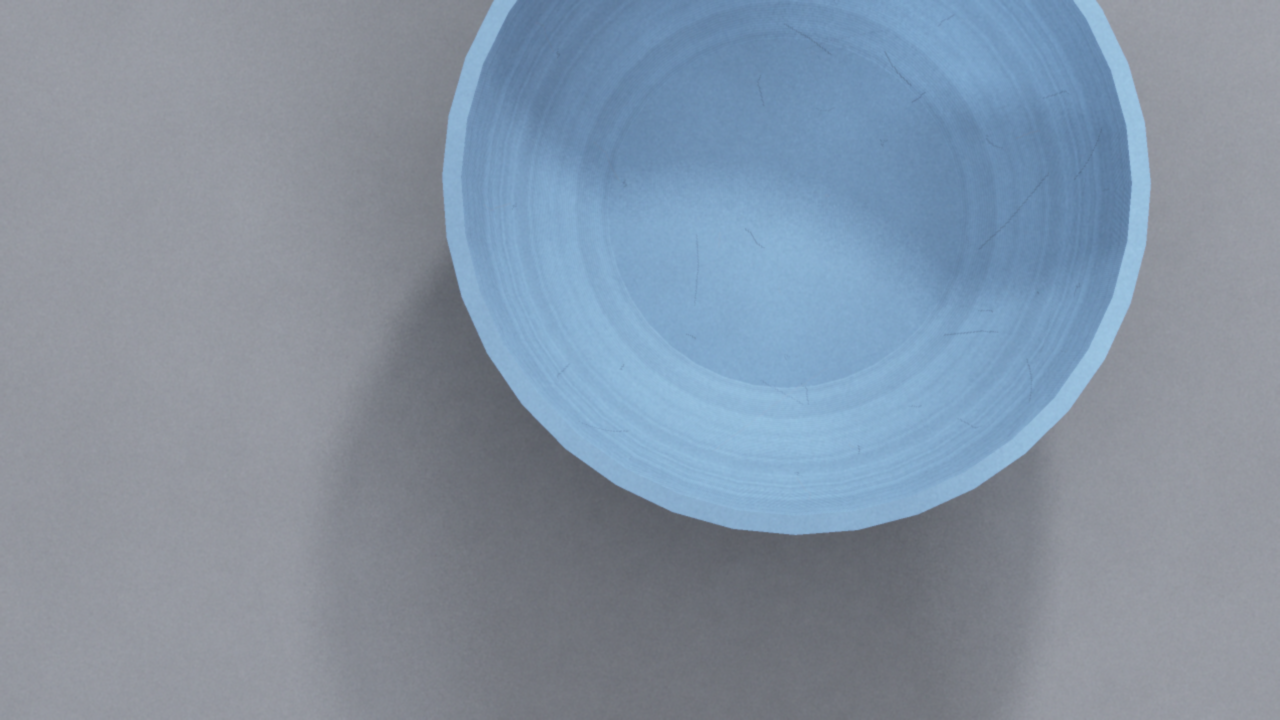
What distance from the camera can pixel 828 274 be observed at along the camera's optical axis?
1.543 ft

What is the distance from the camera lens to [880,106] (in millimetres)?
473

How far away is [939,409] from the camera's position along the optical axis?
458 mm

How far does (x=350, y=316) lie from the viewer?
47.3 centimetres

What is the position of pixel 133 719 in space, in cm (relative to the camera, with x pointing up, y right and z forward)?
(-6.1, -8.6, 46.6)

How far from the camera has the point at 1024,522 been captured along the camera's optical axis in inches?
18.52

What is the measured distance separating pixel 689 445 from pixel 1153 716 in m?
0.092

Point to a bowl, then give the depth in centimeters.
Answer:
[796, 239], 47.1 centimeters

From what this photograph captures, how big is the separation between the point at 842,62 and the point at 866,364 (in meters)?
0.052

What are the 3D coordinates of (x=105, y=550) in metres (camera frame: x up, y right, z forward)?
(-0.032, -0.091, 0.469)

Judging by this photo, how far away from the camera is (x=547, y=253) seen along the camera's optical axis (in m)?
0.462

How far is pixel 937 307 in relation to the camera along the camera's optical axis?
470mm

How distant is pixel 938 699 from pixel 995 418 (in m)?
0.052

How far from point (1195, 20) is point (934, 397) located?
8.3 centimetres

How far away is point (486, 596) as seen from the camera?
469 mm
